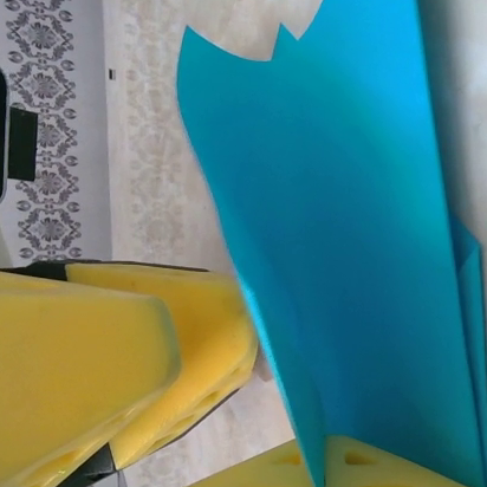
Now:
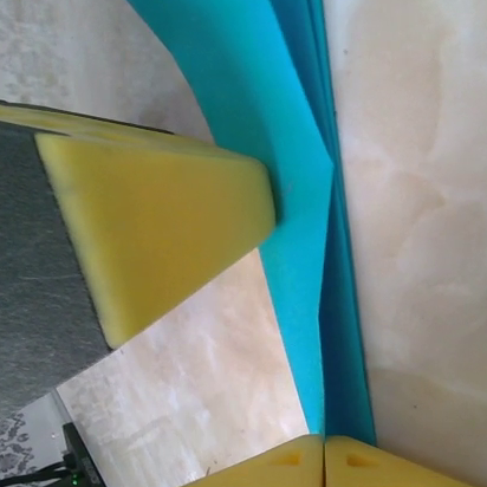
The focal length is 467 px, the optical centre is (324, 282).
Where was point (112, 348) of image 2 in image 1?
moved
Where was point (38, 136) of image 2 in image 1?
moved
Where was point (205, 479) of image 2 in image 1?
on the gripper
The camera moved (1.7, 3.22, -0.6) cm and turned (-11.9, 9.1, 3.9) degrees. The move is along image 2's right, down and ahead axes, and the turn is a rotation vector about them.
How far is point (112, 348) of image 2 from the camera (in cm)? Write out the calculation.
Match in image 1: it moved, so can't triangulate
Estimated depth ≈ 6.8 cm
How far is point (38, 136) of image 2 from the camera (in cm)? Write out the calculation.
Match in image 1: it moved, so can't triangulate
Estimated depth ≈ 5.5 cm
